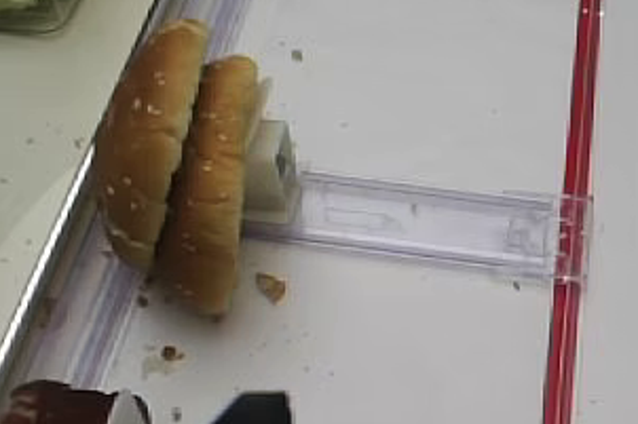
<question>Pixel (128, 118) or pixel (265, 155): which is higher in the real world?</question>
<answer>pixel (128, 118)</answer>
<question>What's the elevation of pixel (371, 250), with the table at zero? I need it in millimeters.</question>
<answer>0 mm</answer>
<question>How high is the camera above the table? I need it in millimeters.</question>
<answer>334 mm</answer>
